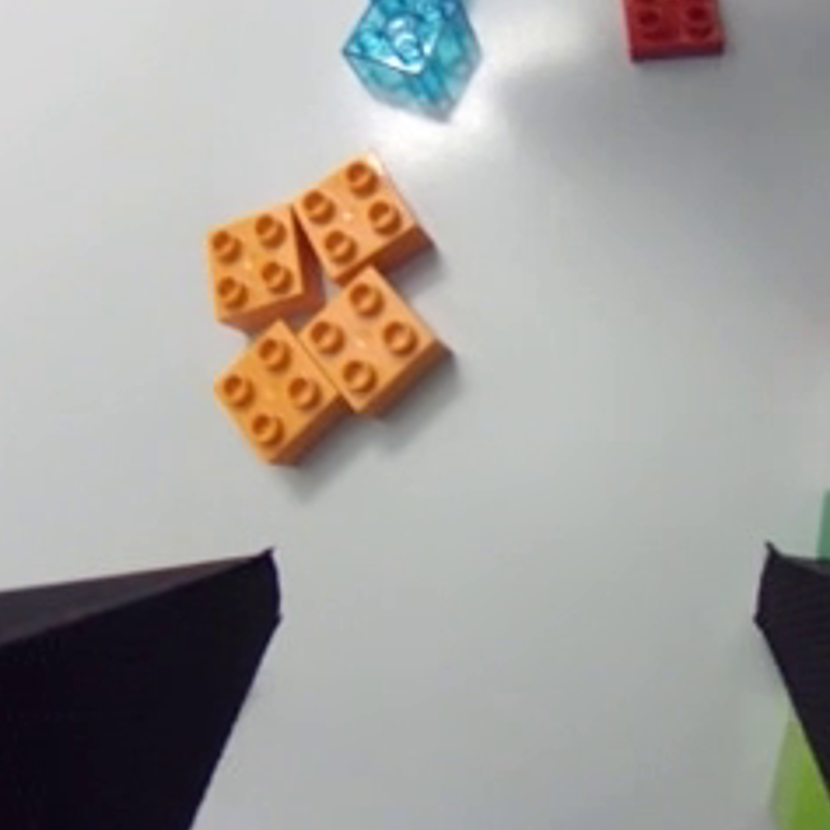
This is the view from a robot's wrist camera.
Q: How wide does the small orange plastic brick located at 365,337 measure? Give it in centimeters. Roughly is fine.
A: roughly 3 cm
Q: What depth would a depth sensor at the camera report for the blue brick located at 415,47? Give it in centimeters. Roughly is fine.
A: roughly 24 cm
